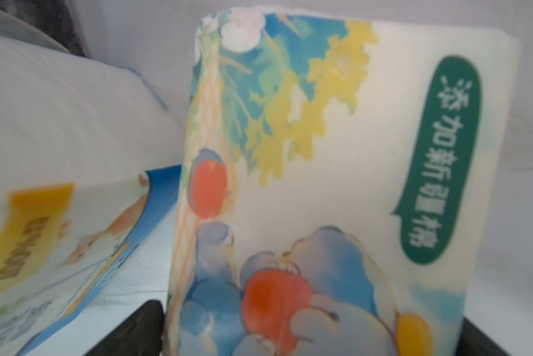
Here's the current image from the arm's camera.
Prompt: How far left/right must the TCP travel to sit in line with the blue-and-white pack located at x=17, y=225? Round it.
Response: 3 in to the left

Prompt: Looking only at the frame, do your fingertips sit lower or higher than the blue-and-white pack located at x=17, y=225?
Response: lower

